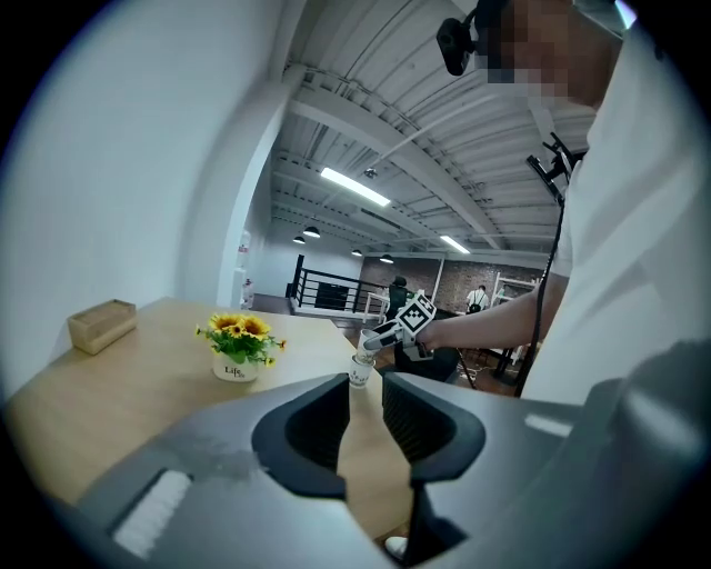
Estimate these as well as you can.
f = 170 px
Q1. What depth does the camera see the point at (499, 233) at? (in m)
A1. Estimated at 2.955m.

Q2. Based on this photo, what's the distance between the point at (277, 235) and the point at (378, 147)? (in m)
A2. About 4.012m apart.

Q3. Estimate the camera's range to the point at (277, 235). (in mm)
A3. That's 4608mm.

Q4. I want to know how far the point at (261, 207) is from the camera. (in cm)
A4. I'd estimate 314.9cm.

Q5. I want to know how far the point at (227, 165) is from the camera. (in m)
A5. Around 0.833m.

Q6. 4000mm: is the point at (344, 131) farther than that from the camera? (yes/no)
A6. No

